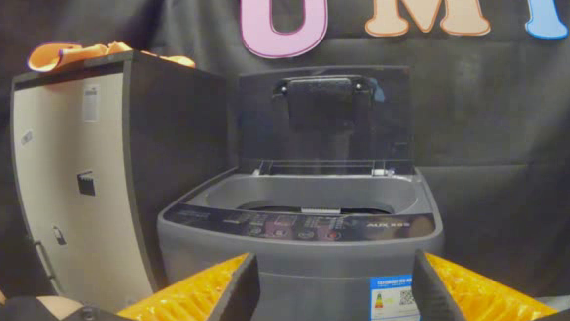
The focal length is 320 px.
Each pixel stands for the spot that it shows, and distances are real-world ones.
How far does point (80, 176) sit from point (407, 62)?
73.3 centimetres

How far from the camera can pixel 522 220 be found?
0.688 meters

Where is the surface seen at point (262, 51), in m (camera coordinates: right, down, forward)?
(-0.066, -0.321, 0.802)

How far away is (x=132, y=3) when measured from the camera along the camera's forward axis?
0.809m

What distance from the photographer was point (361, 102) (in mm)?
675

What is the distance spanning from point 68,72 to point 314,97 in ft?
1.647

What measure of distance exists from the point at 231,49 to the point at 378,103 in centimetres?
43.3

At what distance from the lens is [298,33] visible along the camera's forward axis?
77.1cm

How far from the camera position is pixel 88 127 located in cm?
36.7

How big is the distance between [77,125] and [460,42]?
2.707 feet

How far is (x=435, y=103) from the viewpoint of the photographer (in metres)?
0.709

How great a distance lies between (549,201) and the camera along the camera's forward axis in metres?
0.660

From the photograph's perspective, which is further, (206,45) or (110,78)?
(206,45)

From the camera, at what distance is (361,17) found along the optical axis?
726 millimetres

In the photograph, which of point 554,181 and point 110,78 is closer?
point 110,78

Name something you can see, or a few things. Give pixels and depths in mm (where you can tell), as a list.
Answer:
- washing machine [301, 316]
- clothes [75, 54]
- cabinet [85, 188]: 384 mm

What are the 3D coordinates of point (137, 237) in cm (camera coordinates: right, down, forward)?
(-19.1, 11.4, 37.4)
